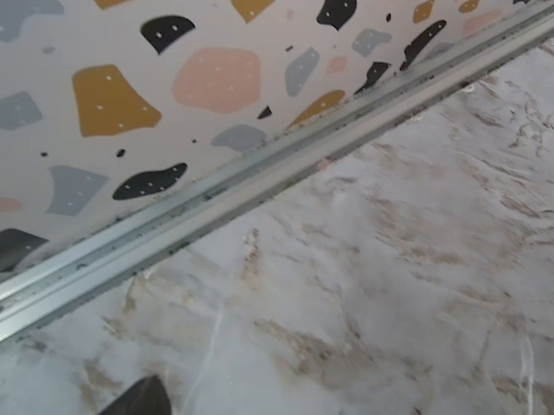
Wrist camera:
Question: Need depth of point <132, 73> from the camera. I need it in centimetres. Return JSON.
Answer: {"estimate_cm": 23.9}

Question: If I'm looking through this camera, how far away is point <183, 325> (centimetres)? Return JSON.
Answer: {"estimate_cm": 24.1}

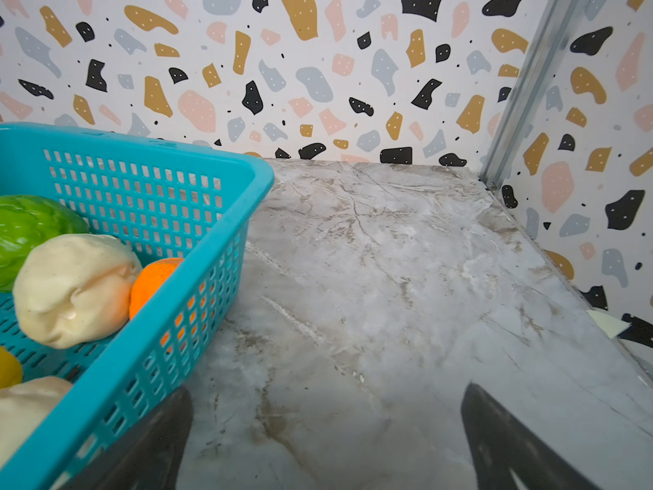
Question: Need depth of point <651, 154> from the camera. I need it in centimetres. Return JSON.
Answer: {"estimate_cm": 26.4}

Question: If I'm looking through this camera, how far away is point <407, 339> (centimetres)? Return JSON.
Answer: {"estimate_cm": 21.9}

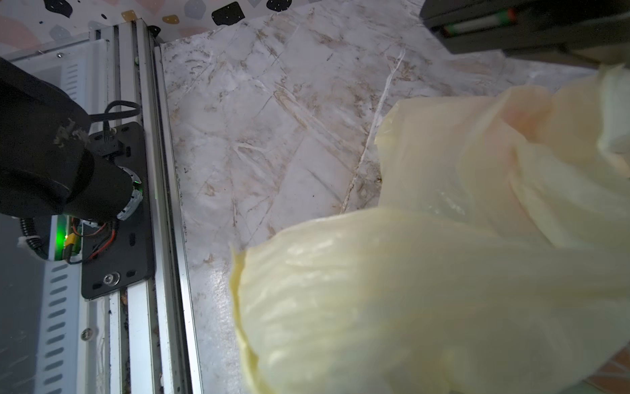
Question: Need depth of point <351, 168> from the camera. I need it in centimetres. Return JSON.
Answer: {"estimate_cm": 28.3}

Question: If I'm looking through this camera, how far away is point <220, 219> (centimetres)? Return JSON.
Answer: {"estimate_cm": 26.3}

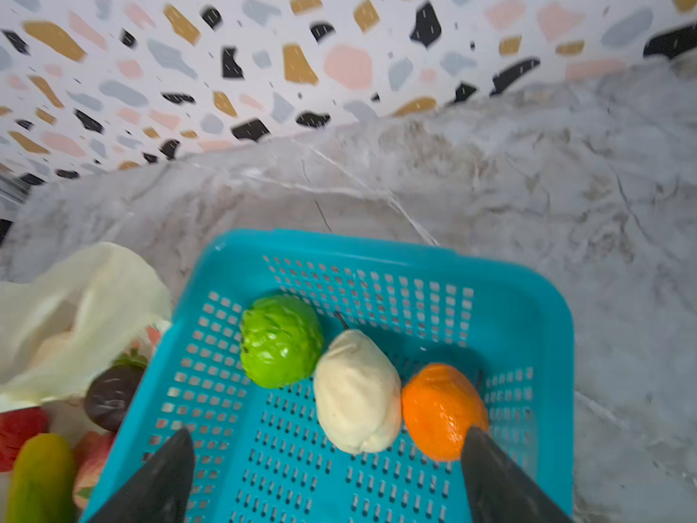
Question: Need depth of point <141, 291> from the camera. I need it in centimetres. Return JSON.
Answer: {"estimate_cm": 19.2}

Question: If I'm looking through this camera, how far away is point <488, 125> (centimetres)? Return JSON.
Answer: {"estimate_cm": 37.2}

